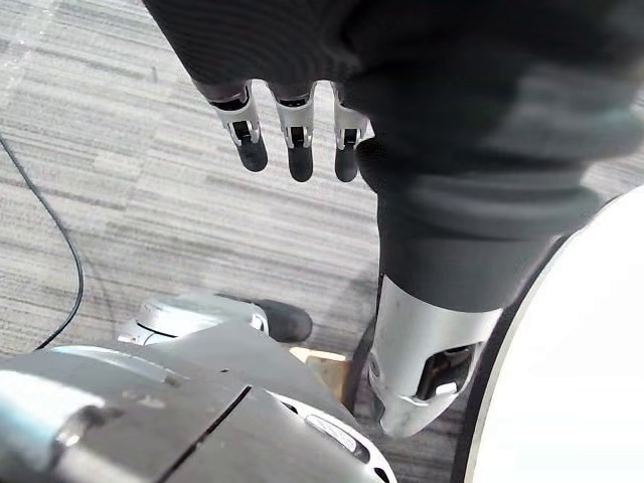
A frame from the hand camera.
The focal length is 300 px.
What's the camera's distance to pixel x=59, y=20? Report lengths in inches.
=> 24.5 in
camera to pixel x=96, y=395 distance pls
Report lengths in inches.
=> 4.0 in
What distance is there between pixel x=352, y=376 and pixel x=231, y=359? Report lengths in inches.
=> 15.9 in
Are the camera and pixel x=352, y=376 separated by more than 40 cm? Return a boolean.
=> True
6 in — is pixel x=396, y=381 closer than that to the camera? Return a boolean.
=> True
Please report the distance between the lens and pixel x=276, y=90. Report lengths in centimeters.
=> 13.3 cm
